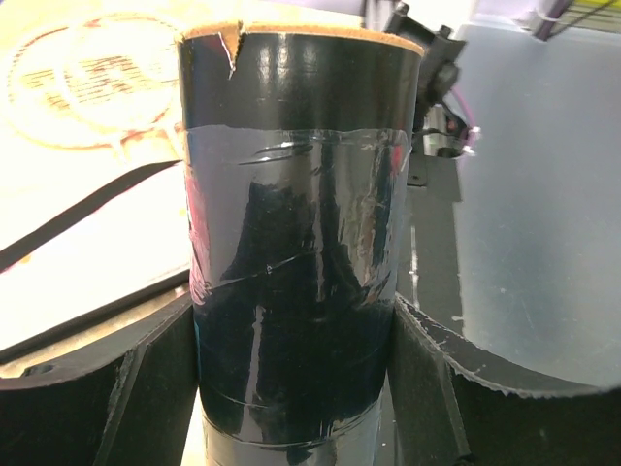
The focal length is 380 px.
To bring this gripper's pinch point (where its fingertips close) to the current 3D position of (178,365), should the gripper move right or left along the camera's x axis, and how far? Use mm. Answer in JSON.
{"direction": "left", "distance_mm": 33}

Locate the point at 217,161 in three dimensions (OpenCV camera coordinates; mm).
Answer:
(-23, -17, 87)

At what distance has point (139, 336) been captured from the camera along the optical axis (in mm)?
95

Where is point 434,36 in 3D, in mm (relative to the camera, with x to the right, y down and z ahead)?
(112, -191, 358)

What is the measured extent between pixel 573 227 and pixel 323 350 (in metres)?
0.468

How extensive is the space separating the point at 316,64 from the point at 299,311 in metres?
0.057

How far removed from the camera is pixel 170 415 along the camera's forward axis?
0.106 metres

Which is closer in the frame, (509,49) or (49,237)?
(49,237)

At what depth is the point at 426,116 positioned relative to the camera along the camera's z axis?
1.531 feet

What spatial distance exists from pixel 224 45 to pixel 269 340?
0.069 metres

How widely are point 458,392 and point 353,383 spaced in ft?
0.133

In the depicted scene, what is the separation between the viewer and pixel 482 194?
46.0cm

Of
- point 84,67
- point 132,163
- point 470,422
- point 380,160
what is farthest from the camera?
point 84,67

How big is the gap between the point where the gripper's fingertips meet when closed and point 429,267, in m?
0.289

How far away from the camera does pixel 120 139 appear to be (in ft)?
1.466

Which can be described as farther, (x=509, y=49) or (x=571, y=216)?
(x=509, y=49)

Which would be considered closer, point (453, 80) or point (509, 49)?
point (453, 80)

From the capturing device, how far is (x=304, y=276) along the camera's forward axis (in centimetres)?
9.1

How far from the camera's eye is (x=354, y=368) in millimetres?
106

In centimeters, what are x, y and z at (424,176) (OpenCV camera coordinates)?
(13.2, -7.3, 46.2)

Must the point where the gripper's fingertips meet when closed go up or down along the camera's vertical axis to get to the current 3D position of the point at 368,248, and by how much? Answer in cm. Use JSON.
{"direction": "up", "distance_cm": 2.1}

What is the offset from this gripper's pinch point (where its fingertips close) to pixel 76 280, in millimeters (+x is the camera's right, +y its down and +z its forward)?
(-213, 16, 196)

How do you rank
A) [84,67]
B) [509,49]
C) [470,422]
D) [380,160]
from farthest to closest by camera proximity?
[509,49] → [84,67] → [380,160] → [470,422]

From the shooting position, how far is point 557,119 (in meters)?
0.537

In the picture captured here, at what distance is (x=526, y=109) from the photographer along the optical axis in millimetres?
542

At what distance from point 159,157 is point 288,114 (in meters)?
0.414

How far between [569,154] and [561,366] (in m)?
0.293
